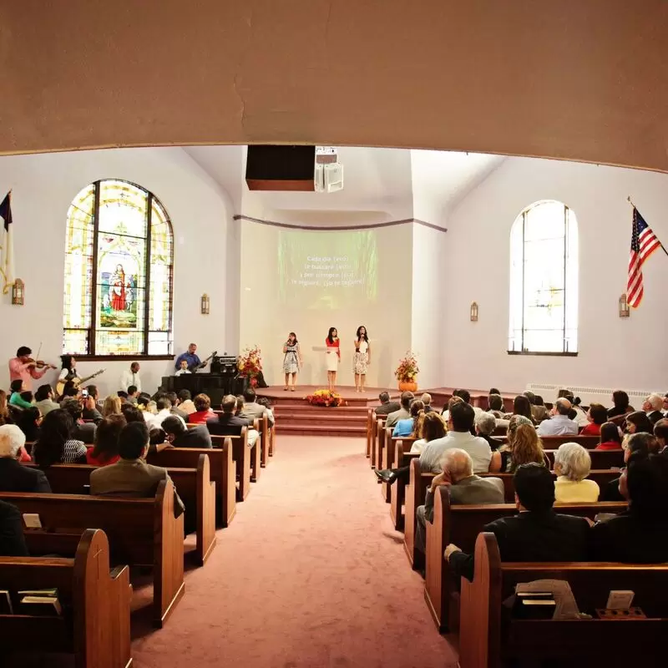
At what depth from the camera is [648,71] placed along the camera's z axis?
2266mm

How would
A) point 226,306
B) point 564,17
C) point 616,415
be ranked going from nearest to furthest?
point 564,17, point 616,415, point 226,306

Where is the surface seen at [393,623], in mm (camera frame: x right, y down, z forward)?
(322, 1559, 3121)

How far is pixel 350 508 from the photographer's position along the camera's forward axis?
17.4 feet

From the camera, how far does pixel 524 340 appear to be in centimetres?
1216

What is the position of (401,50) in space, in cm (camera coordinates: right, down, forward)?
(26, -109, 222)

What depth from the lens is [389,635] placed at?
2.98 metres

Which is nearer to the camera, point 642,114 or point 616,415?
point 642,114

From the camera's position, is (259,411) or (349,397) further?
(349,397)

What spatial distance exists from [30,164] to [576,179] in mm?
9672

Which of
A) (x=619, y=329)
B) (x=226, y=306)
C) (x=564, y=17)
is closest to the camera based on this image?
(x=564, y=17)

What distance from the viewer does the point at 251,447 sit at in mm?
6324

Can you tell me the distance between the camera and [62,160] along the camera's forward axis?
389 inches

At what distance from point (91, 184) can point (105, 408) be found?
22.1 feet

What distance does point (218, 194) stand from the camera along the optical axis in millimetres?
12594

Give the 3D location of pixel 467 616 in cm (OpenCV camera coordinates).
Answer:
(57, 121, 248)

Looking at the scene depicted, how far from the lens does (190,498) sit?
399 cm

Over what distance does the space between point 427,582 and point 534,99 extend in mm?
2640

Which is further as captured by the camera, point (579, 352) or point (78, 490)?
point (579, 352)

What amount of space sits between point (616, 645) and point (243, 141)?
8.12 feet

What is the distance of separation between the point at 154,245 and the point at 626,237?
29.3ft

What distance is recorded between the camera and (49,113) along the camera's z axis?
7.89 feet

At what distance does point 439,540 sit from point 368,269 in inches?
433
